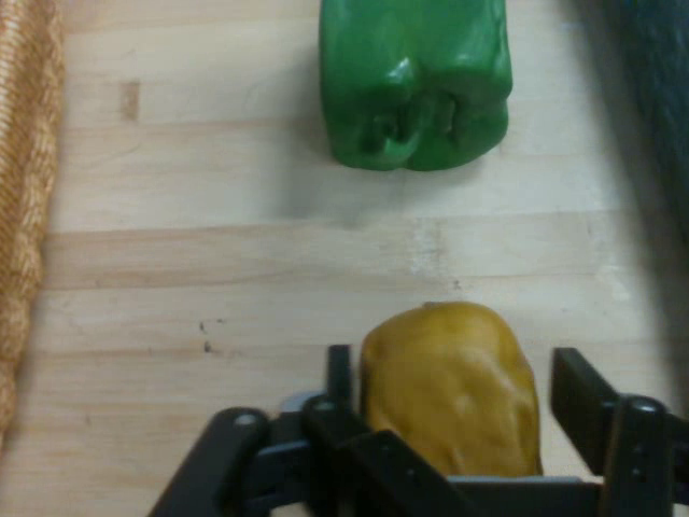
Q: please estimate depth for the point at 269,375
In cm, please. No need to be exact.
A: 23 centimeters
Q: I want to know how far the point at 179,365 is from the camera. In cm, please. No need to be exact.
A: 24 centimeters
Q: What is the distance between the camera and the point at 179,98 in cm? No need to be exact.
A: 27 centimeters
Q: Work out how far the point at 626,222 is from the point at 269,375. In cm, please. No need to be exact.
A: 14 centimeters
